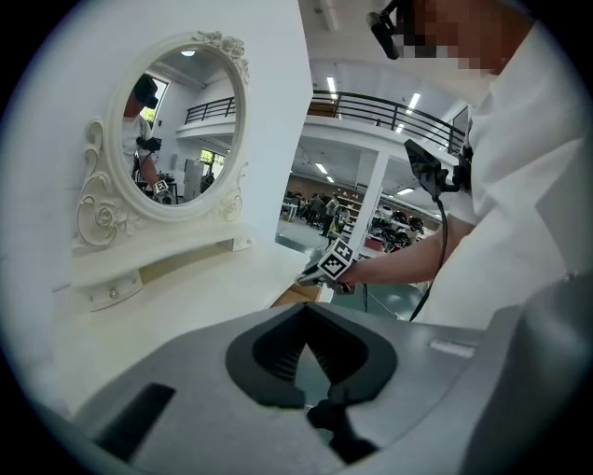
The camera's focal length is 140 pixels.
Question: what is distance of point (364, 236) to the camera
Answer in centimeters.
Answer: approx. 279.9 cm

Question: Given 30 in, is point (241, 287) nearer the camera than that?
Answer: yes

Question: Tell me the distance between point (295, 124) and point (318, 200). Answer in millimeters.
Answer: approx. 4023 mm

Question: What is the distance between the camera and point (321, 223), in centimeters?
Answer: approx. 501.6 cm

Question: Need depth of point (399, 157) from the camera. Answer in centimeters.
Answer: approx. 214.8 cm

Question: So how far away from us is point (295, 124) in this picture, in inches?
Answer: approx. 36.6 in

